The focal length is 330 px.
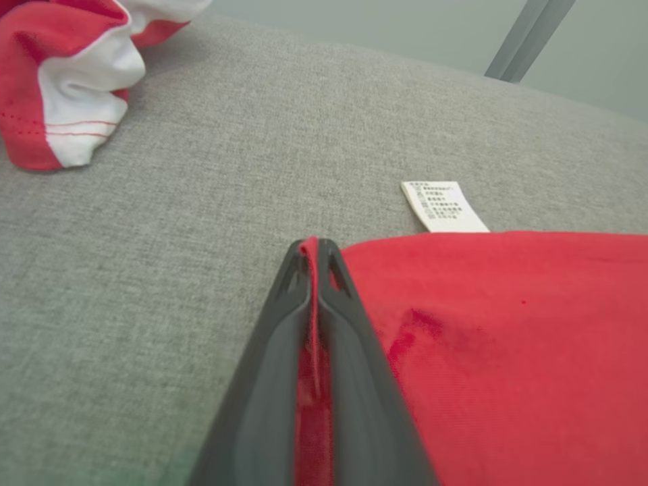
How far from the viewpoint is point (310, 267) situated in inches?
3.75

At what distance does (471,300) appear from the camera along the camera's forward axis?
10.8 cm

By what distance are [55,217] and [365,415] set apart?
10.3cm

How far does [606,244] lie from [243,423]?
0.507 feet

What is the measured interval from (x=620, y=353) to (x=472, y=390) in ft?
0.18

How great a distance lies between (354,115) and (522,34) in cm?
47.1

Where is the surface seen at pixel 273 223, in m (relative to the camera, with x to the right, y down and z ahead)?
(-0.018, -0.007, 0.114)

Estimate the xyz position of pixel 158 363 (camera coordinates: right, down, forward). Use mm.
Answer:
(-41, 30, 81)

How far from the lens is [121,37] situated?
0.10 m

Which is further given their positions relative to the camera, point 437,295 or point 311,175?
point 311,175

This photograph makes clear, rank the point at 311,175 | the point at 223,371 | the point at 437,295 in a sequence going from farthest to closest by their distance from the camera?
1. the point at 311,175
2. the point at 437,295
3. the point at 223,371

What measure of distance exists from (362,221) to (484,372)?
62 millimetres

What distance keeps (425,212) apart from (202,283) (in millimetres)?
85

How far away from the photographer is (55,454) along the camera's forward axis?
6.6cm

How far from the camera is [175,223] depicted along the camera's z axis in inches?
4.08

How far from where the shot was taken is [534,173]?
0.548ft

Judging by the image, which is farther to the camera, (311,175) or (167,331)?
(311,175)

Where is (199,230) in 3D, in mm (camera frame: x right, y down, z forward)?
(-40, -4, 105)

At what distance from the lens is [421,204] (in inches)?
5.19

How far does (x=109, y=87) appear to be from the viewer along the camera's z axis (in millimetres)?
111

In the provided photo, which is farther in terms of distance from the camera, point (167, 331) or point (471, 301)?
point (471, 301)

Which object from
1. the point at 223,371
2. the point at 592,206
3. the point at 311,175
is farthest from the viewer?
the point at 592,206

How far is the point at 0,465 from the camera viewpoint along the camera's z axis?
6.2cm
